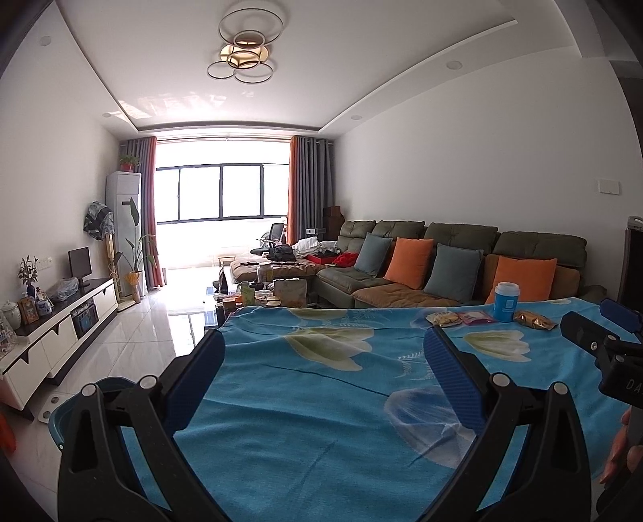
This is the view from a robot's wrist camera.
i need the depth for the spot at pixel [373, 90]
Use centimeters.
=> 228 centimeters
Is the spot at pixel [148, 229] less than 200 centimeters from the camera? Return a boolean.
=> false
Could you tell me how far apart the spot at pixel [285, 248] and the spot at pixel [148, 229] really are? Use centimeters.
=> 209 centimeters
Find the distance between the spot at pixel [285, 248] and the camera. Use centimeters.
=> 318 centimeters
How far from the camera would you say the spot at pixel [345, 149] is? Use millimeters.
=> 3651 millimeters
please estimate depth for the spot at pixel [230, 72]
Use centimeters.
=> 170 centimeters
